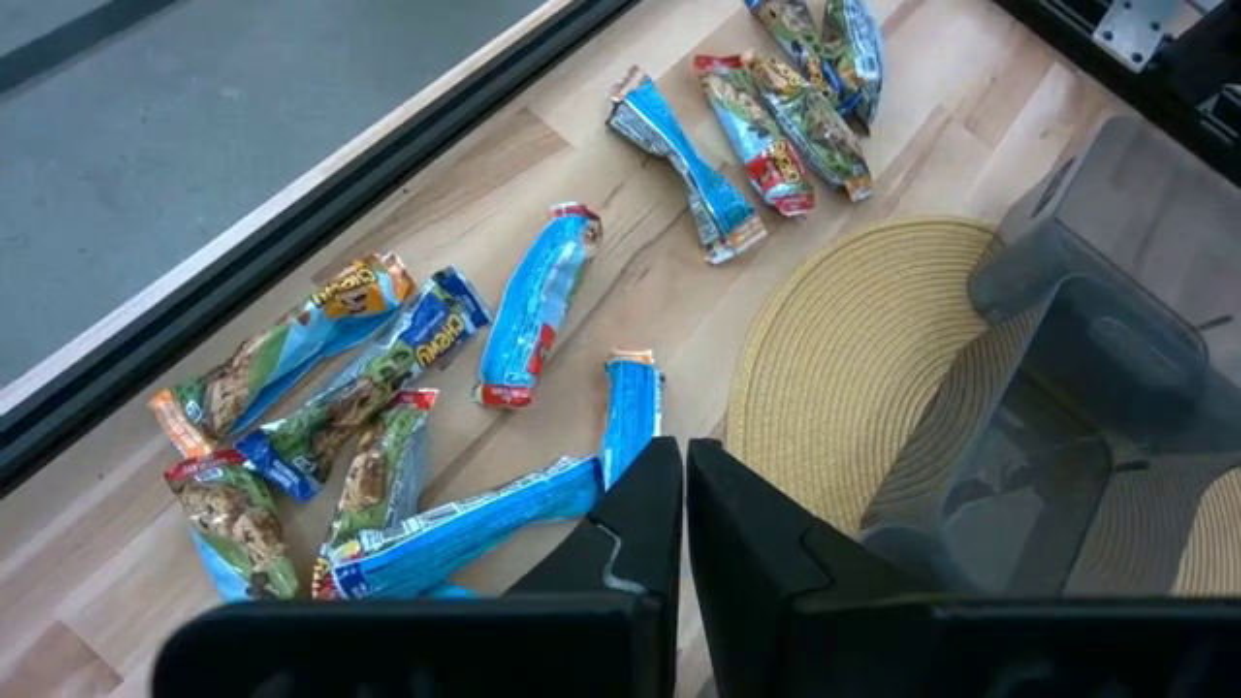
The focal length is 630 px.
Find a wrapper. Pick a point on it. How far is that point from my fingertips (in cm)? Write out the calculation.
Where the fingertips would meet: at (684, 464), depth ≈ 11.0 cm
Wrapper: at (214, 406), depth ≈ 28.3 cm
Ahead = object depth − fingertip depth = 28.3 − 11.0 = 17.3 cm
Right of the fingertips ≈ -19.7 cm
Down from the fingertips ≈ 0.4 cm
Total distance = √(ahead² + right² + down²) = √(17.3² + (-19.7)² + 0.4²) = 26.2 cm
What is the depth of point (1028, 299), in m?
0.363
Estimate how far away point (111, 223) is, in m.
1.144
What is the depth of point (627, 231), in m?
0.387
